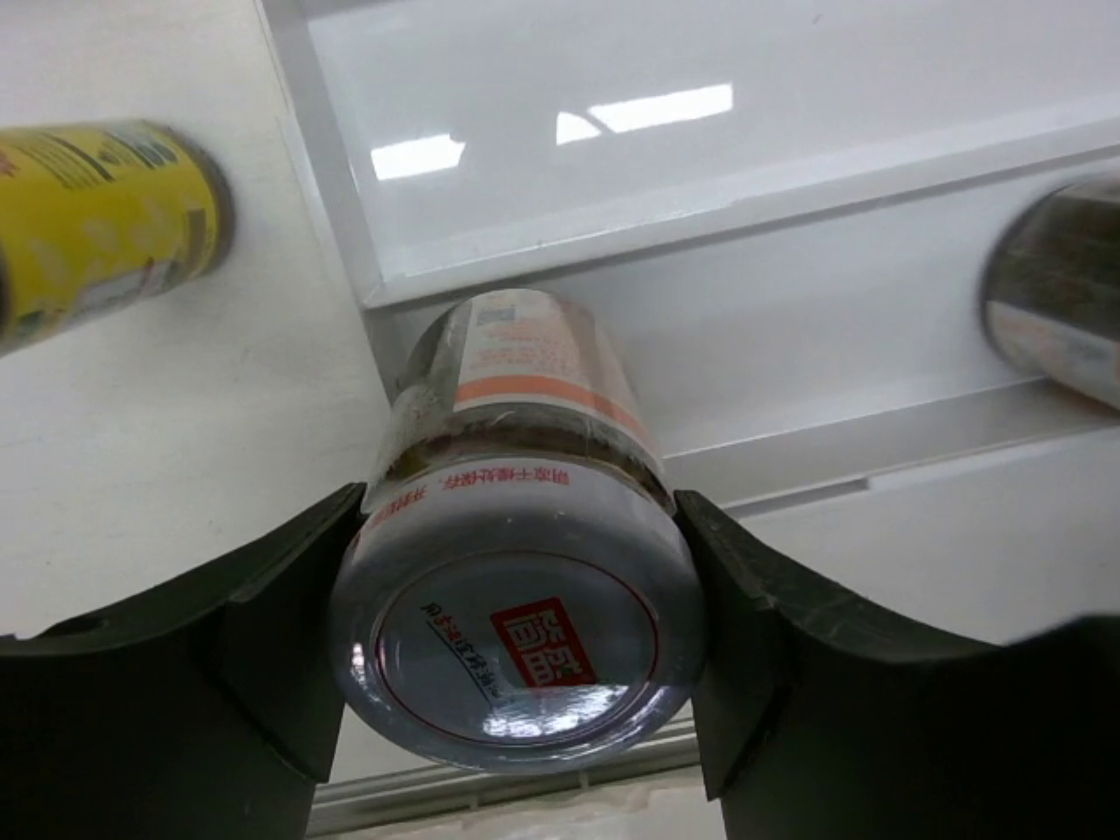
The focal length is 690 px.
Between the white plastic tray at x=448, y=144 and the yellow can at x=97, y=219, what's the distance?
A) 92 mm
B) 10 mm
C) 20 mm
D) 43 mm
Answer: A)
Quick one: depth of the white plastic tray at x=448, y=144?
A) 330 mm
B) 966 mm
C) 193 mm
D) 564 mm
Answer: C)
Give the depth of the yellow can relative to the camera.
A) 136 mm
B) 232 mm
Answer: A)
